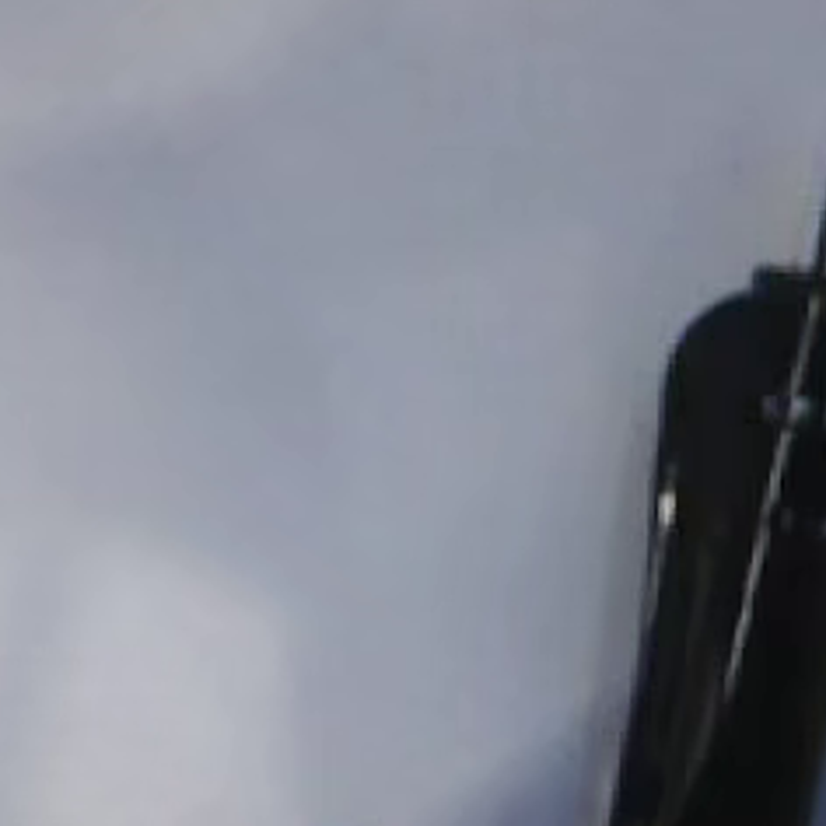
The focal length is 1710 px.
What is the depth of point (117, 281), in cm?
12.7
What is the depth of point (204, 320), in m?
0.127
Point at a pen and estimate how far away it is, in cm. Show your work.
Position in the image: (733, 803)
Edges: (619, 766), (817, 807)
Size in pixels = sqrt((817 - 619)^2 + (807 - 766)^2) = 202 px
True size: about 1.4 cm
Depth = focal length * true size / size in pixels = 1710 * 1.4 / 202 = 11.9 cm
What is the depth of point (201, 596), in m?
0.132
